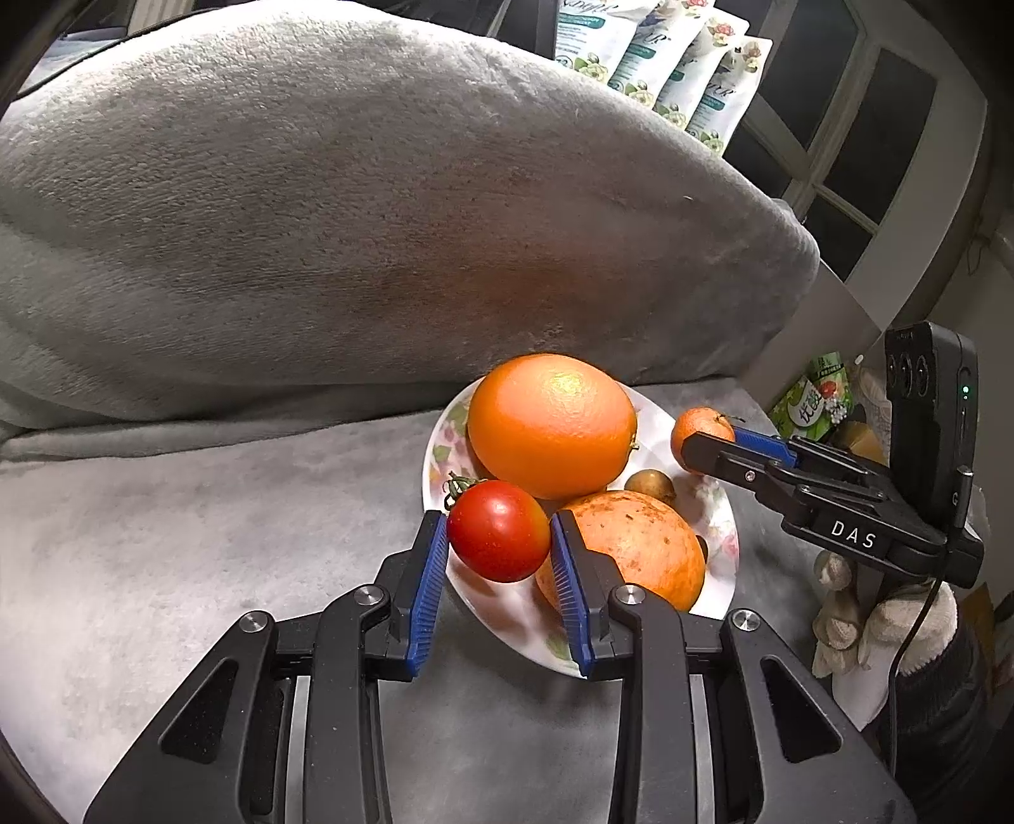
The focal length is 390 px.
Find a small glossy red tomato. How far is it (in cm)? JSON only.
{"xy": [499, 531], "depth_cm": 10.8}
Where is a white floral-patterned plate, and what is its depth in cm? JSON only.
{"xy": [720, 527], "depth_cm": 19.7}
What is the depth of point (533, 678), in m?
0.143
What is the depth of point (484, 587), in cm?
14.3
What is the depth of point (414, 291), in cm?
14.9
